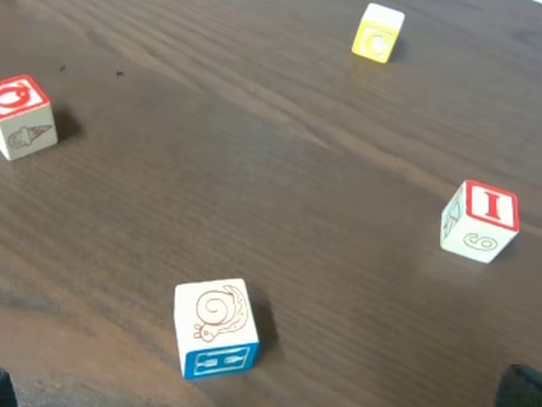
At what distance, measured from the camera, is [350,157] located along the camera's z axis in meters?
0.322

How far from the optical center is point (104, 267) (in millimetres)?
237

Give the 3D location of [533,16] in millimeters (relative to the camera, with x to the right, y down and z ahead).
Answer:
(260, -186, 509)

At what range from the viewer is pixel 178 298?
0.202m

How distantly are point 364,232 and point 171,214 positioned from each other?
0.357 ft

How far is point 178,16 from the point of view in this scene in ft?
1.296

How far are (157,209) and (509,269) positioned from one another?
0.658ft

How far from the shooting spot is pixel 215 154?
0.302 meters

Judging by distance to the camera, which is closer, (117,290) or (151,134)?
(117,290)

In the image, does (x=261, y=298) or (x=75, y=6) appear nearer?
(x=261, y=298)

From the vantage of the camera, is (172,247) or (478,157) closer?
(172,247)

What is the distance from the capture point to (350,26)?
1.416 feet

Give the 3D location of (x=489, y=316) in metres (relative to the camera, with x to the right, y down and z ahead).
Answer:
(0.114, 0.059, 0.261)

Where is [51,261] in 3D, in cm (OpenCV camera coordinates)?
(-10.7, 2.8, 23.4)

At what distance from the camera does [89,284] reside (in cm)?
23.0

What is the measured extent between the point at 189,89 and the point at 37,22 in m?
0.129

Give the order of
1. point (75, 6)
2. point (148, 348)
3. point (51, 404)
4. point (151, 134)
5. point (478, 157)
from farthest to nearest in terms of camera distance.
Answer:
point (75, 6) > point (478, 157) > point (151, 134) > point (148, 348) > point (51, 404)

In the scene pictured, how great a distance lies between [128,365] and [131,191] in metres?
0.100

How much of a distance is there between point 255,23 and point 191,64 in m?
0.082

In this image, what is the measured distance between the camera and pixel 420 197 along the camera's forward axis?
1.017 feet

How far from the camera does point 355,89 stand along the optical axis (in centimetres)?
37.2

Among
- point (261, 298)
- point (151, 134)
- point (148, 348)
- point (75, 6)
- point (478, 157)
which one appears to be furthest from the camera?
point (75, 6)

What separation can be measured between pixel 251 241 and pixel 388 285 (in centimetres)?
7.6
